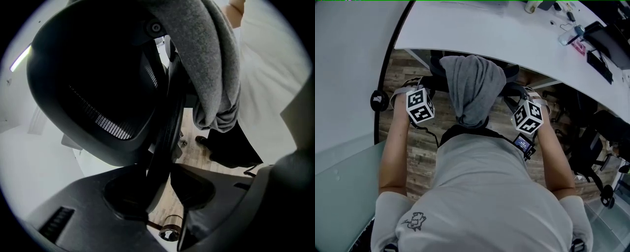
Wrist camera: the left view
the surface at 203,167 depth estimate ... 34.4 inches
far object the surface at 194,154 vs the surface at 190,133 ... The surface at 190,133
true distance the surface at 203,167 to the surface at 197,157 ... 6.7 inches
